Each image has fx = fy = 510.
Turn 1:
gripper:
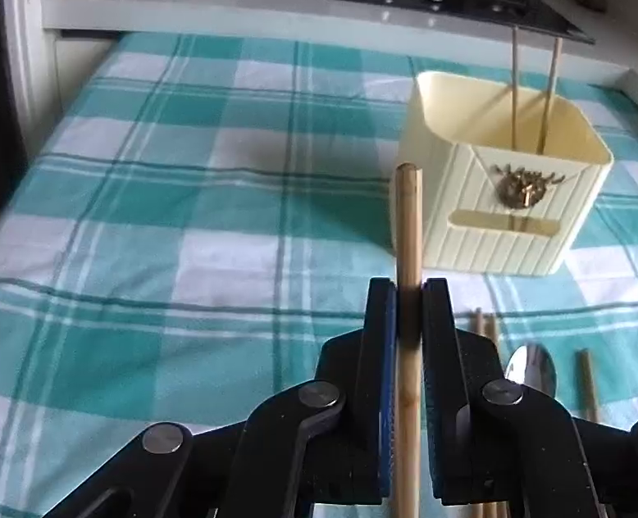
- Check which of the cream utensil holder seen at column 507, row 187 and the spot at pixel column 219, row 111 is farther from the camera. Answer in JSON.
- {"result": "spot at pixel column 219, row 111"}
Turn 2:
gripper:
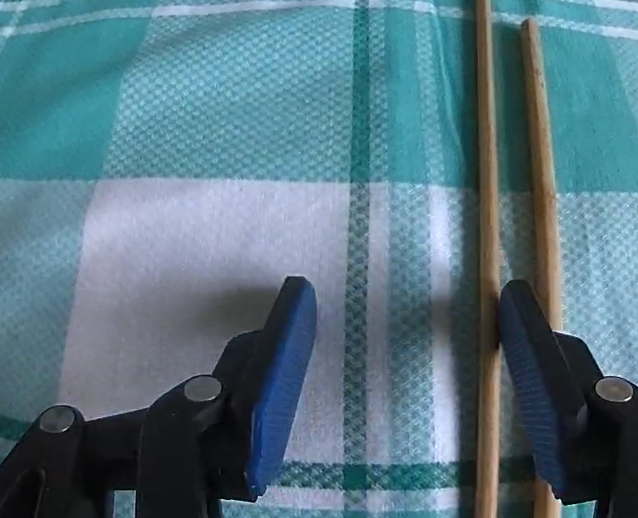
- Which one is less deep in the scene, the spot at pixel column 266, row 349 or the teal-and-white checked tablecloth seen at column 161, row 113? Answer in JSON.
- {"result": "spot at pixel column 266, row 349"}
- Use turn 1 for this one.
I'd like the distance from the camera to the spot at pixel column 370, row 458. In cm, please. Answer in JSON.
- {"result_cm": 7.0}
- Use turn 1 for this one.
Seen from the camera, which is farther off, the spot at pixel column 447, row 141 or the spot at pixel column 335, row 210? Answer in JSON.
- {"result": "spot at pixel column 335, row 210"}
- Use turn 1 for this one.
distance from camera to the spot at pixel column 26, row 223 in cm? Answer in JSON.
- {"result_cm": 40.1}
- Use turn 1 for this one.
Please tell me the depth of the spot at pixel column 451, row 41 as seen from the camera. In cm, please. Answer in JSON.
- {"result_cm": 72.0}
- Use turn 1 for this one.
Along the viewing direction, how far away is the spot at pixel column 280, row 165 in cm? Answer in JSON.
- {"result_cm": 50.9}
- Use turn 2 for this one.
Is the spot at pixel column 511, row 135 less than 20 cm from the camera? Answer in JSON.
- {"result": true}
